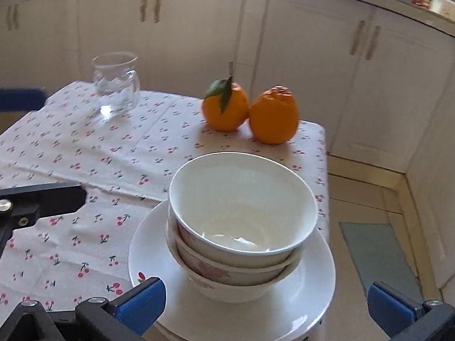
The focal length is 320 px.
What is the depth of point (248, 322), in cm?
24.6
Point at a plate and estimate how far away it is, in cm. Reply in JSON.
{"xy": [268, 323], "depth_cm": 24.6}
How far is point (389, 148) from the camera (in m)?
1.304
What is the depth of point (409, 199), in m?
1.280
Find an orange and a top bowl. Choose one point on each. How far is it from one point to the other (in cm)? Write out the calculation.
Orange: at (274, 113), depth ~ 45.6 cm
Top bowl: at (244, 206), depth ~ 26.2 cm
Offset in the image plane ~ 14.5 cm
Depth offset = 45.6 - 26.2 = 19.4 cm
Straight-line distance = sqrt(offset in the image plane**2 + depth offset**2) = sqrt(14.5**2 + 19.4**2) = 24.2 cm
